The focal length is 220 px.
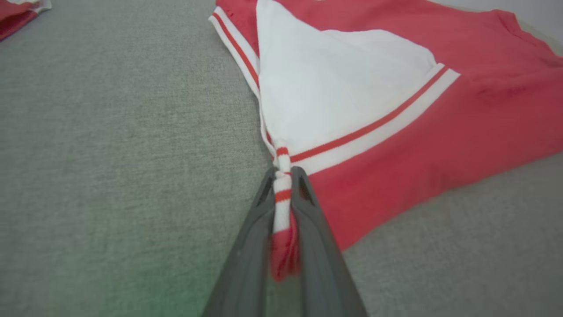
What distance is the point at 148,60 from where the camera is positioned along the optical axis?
138 millimetres

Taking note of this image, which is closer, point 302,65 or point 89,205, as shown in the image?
point 89,205

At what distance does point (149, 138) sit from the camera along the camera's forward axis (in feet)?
0.364

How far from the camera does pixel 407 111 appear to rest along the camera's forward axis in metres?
0.137

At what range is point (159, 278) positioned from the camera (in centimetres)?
8.6

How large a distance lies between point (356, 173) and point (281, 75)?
0.078 m

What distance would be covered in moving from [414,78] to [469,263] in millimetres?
124

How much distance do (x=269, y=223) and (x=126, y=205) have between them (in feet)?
0.227

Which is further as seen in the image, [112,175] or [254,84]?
[254,84]

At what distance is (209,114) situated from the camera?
0.400ft

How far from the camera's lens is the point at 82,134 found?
4.24 inches

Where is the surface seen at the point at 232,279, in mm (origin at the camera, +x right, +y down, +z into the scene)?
(-14, 31, 58)

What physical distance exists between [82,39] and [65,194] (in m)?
0.122

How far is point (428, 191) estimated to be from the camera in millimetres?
118

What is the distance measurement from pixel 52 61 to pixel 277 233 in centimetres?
18.4

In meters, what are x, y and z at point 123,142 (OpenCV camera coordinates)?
(-0.082, -0.013, 0.108)

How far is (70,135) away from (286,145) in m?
0.113

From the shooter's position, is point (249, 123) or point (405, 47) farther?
point (405, 47)

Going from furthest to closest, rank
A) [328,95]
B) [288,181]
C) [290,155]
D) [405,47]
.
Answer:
[405,47]
[328,95]
[290,155]
[288,181]

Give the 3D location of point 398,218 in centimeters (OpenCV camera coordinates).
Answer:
(6.1, 2.7, 11.1)

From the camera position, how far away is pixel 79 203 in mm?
93

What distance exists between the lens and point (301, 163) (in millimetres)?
110

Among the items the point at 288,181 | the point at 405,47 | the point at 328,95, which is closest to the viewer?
the point at 288,181
